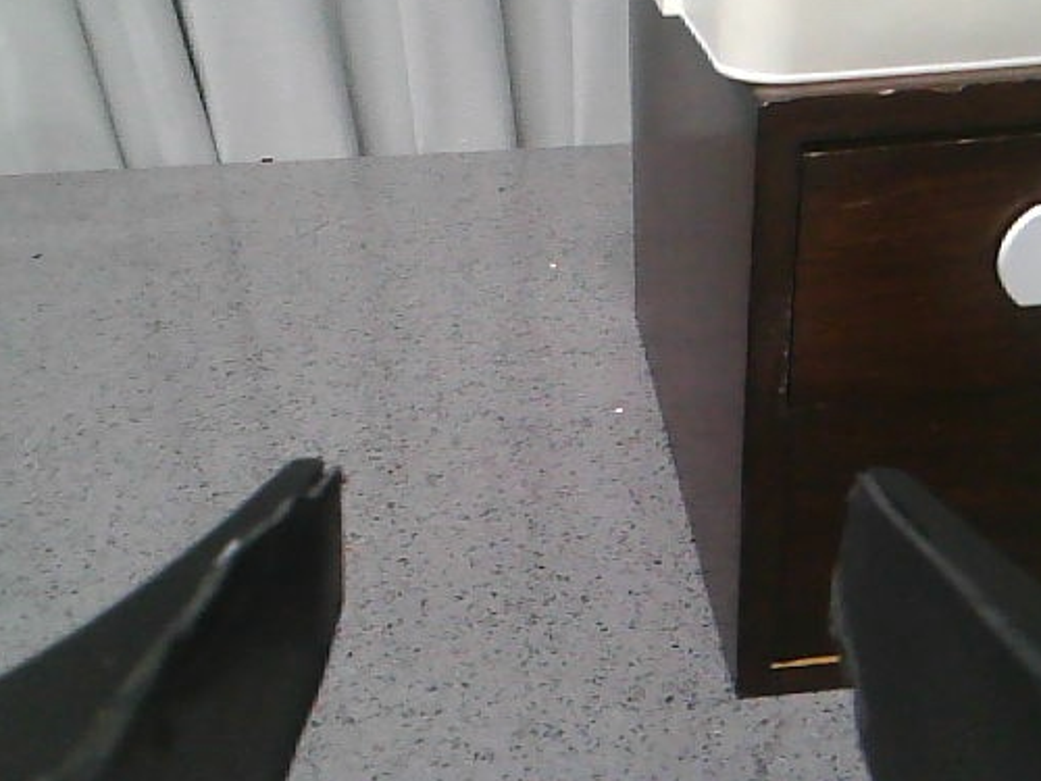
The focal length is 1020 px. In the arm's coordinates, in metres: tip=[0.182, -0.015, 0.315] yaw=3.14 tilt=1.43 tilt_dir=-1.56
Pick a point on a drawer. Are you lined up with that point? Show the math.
Drawer: pixel (902, 307)
Where the gripper would land if lowered vertically: below the picture
Gap right in the picture ~ 0.083 m
Gap up in the picture ~ 0.153 m
Picture right, in the arm's axes = (cos(yaw), sin(yaw)) = (cos(3.14), sin(3.14)) = (-1.000, 0.002)
Picture up, in the arm's axes = (-sin(yaw), cos(yaw)) = (-0.002, -1.000)
Move = gap right * picture right + gap up * picture up = 0.083 * (-1.000, 0.002) + 0.153 * (-0.002, -1.000) = (-0.083, -0.153) m
New position = tip + move = (0.182, -0.015) + (-0.083, -0.153) = (0.099, -0.168) m
Length of the move = sqrt((-0.083)**2 + (-0.153)**2) = 0.174 m
Lined up (within 0.02 m)? 0.174 >= 0.02, so no
